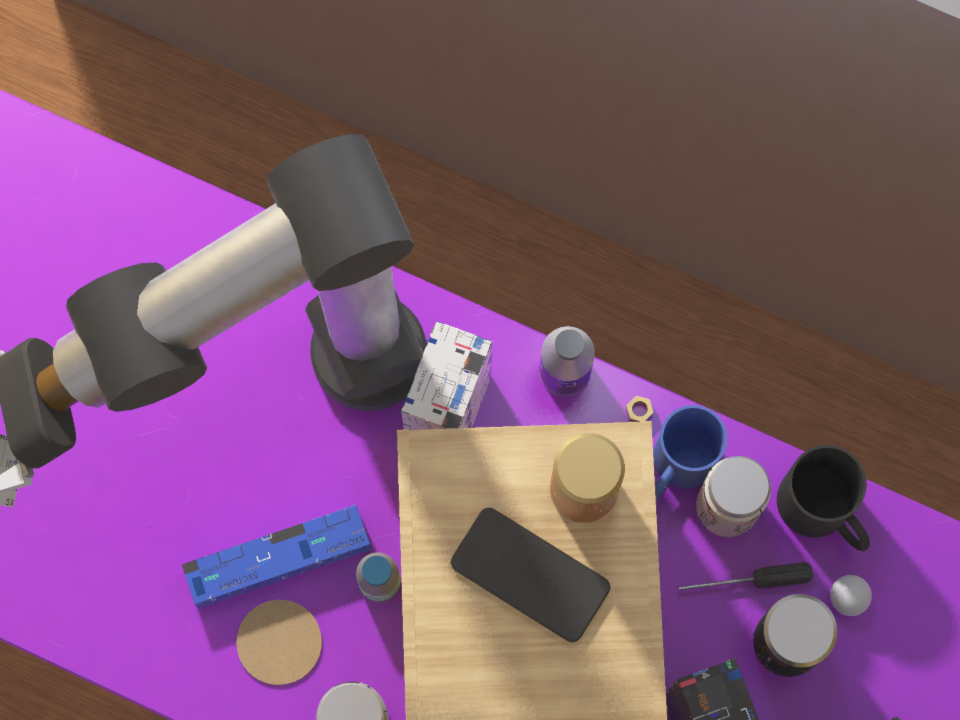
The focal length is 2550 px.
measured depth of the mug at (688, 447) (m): 2.71
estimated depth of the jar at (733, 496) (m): 2.57
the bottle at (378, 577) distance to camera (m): 2.59
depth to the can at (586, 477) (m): 2.34
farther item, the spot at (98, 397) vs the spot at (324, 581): spot at (324, 581)
